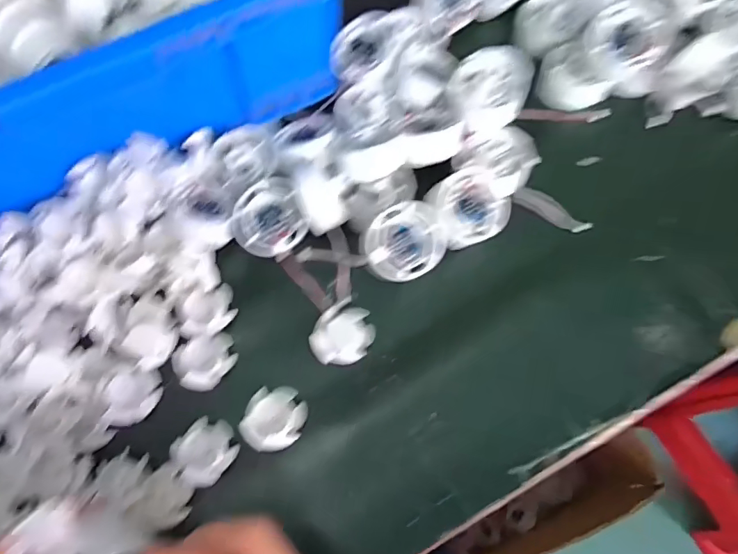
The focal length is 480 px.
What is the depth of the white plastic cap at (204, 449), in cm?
33.6
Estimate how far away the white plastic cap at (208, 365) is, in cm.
35.8
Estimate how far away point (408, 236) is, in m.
0.351
